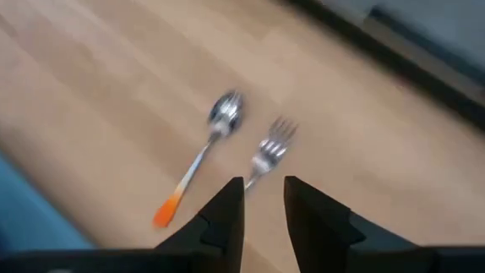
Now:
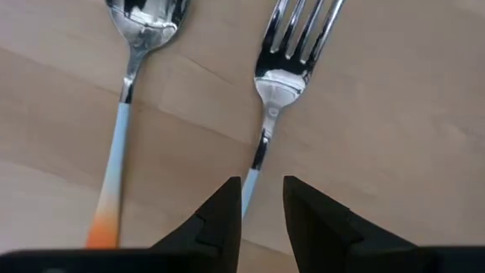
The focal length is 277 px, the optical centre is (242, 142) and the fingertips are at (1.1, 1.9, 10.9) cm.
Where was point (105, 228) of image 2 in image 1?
[169, 207]
